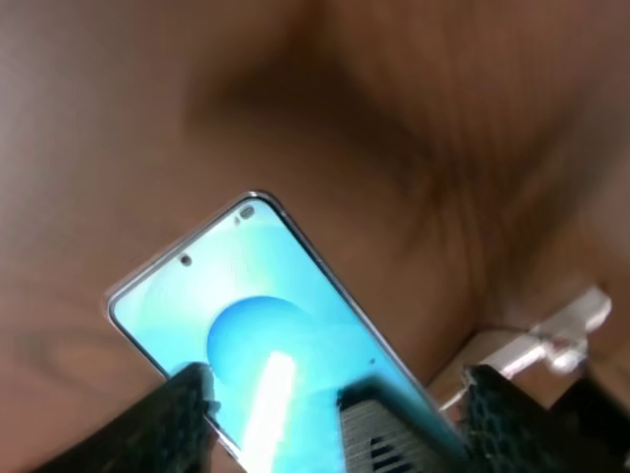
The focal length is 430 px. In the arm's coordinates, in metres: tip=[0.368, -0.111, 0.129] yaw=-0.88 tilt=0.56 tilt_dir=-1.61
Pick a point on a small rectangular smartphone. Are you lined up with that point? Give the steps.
Small rectangular smartphone: at (238, 304)
Spot straight below the gripper: (253, 217)
Gap right in the image ≈ -0.012 m
Gap up in the image ≈ -0.026 m
Image right, in the arm's axes = (cos(yaw), sin(yaw)) = (cos(-0.88), sin(-0.88)) = (0.637, -0.771)
Image up, in the arm's axes = (-sin(yaw), cos(yaw)) = (0.771, 0.637)
Move = gap right × image right + gap up × image up = -0.012 × (0.637, -0.771) + (-0.026) × (0.771, 0.637) = (-0.028, -0.007) m
New position = tip + move = (0.368, -0.111) + (-0.028, -0.007) = (0.340, -0.118) m
Distance to move = √((-0.028)² + (-0.007)²) = 0.029 m
Lined up (within 0.02 m)? 0.029 ≥ 0.02, so no
